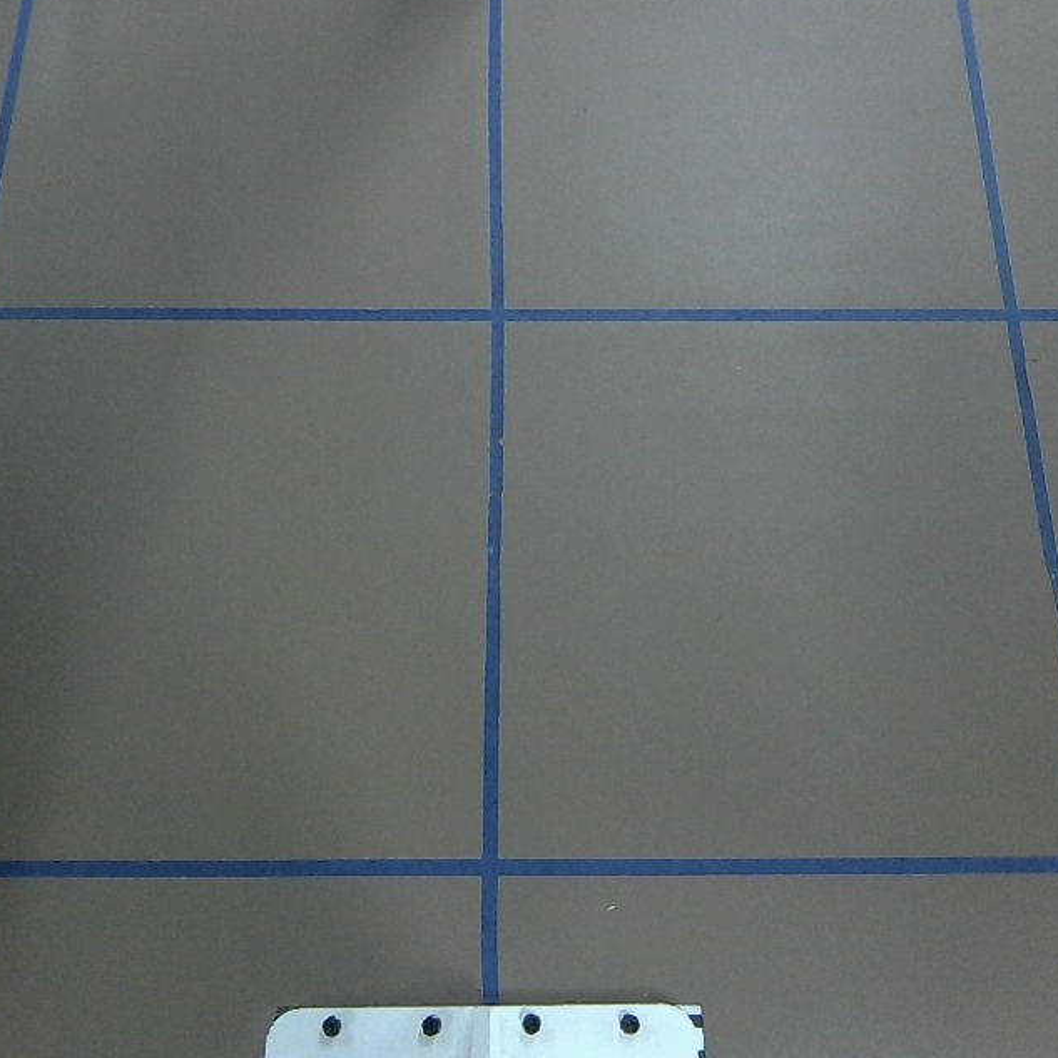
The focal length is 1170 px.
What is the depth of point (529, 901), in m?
0.752
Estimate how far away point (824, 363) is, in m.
0.891
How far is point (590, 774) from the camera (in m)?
0.783
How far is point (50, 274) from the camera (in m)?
0.905
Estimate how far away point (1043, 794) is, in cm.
78.0
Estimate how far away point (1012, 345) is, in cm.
89.6
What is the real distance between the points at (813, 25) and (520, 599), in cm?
56.1
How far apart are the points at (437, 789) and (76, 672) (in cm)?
25.9
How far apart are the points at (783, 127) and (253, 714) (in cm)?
62.6
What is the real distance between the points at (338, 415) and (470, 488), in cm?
11.4
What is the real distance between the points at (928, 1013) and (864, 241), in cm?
55.7
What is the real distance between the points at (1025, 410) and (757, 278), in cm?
22.3
